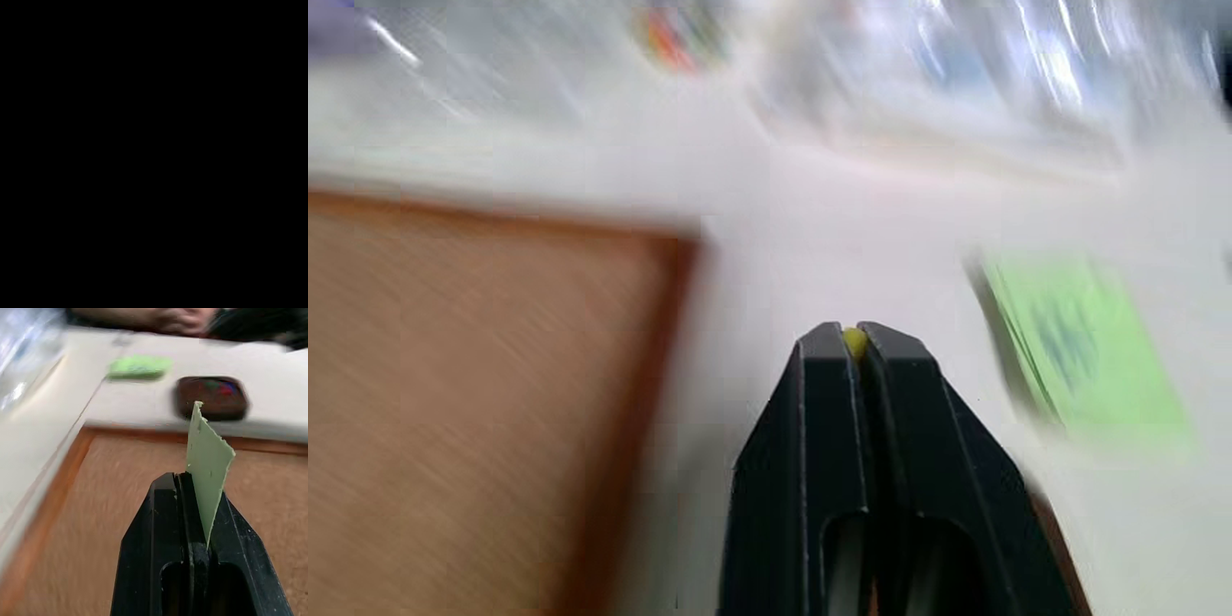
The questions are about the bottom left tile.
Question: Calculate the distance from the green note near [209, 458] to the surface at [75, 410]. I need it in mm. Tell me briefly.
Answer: As the crow flies, the green note near [209, 458] to the surface at [75, 410] is 302 mm.

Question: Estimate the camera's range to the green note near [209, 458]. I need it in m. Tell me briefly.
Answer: From the viewpoint of this photo, the green note near [209, 458] is 0.069 m away.

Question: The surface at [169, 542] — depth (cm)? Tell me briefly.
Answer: The range from the camera to the surface at [169, 542] is 6.2 cm.

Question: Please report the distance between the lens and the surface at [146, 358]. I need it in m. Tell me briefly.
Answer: The surface at [146, 358] lies at roughly 0.423 m from the camera.

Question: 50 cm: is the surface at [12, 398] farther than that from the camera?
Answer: no

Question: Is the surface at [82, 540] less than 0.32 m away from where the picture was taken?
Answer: yes

